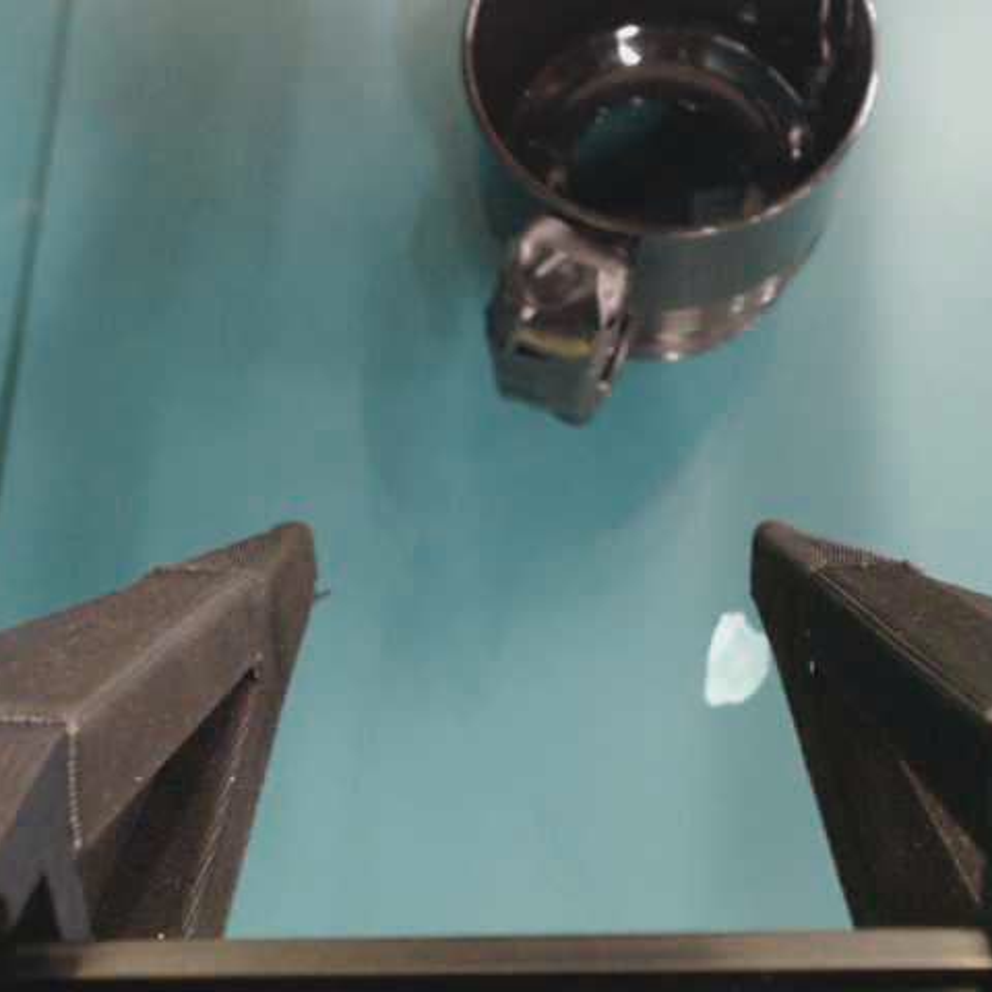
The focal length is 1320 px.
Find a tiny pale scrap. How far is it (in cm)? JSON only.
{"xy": [736, 662], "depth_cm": 26.0}
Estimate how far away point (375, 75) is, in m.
0.302
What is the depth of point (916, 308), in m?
0.280
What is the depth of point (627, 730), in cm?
25.7
